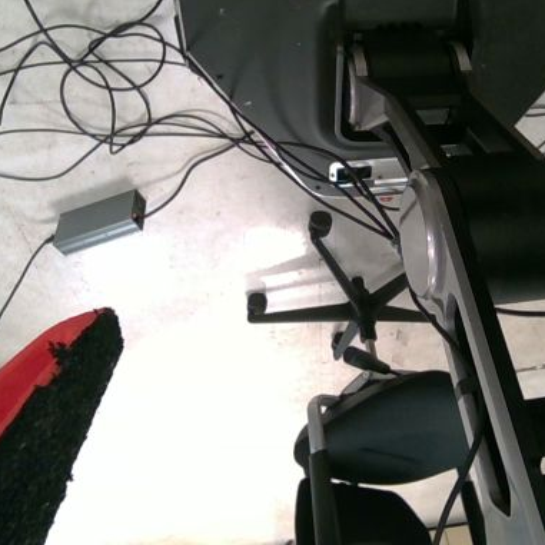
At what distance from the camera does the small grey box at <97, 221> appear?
4.2 feet
